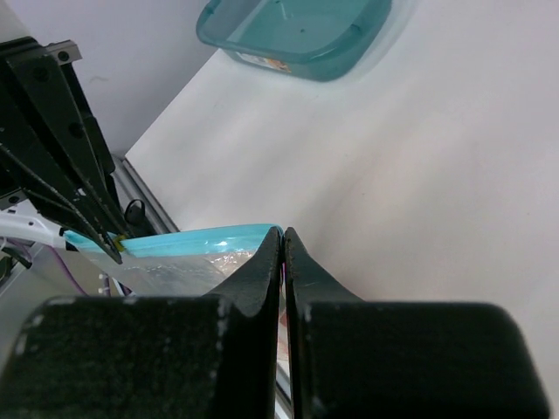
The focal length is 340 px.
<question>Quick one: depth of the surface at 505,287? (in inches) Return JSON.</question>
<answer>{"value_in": 13.5}</answer>
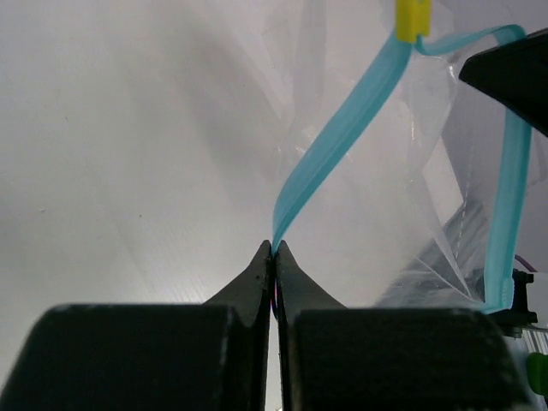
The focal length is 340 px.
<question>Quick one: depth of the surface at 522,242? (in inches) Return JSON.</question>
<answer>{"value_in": 27.2}</answer>
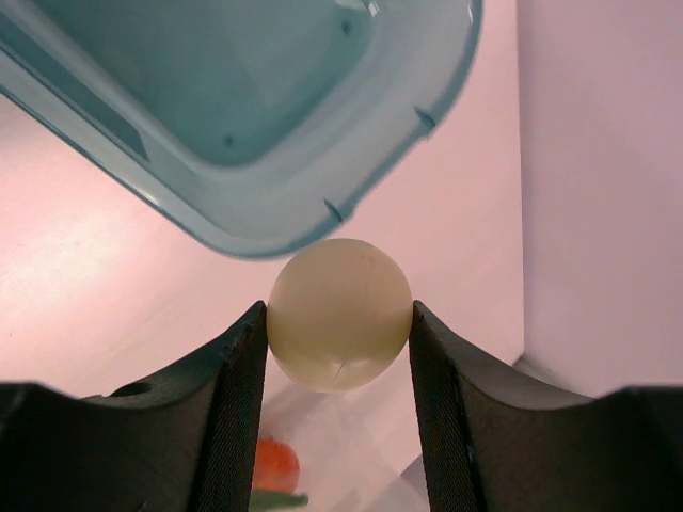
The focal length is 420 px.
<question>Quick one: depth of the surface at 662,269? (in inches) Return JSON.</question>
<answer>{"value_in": 18.5}</answer>
